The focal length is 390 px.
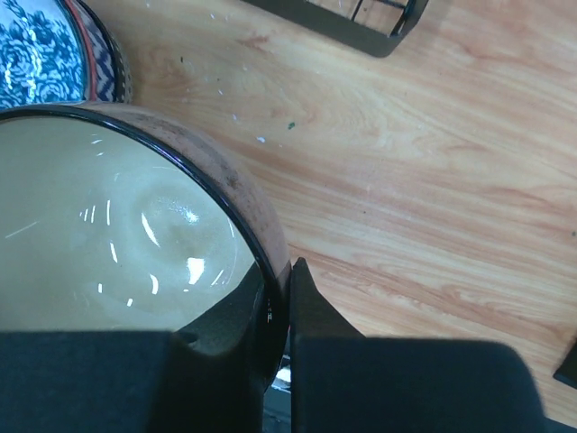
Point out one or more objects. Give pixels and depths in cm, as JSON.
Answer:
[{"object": "cream bowl", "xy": [91, 226], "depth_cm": 17.3}]

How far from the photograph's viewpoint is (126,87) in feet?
0.834

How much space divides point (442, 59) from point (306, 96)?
10.3 cm

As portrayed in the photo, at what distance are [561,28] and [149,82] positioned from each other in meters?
0.306

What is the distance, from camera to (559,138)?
0.284 meters

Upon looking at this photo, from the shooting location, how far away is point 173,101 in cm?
29.7

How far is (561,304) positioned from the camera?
0.996 feet

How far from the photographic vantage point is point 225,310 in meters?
0.093

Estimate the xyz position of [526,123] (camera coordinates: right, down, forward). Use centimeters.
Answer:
(17.8, -7.0, 28.3)

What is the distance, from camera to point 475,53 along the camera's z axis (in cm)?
27.8

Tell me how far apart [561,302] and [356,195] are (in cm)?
18.7

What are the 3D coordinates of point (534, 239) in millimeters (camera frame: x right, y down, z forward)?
(192, 18, 297)

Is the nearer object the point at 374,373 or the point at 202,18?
the point at 374,373

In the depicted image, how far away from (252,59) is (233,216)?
21.8cm

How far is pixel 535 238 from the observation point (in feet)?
0.973

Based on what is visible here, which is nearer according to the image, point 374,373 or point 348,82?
point 374,373

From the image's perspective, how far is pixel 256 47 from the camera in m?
0.287

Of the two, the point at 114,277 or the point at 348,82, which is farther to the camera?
the point at 348,82
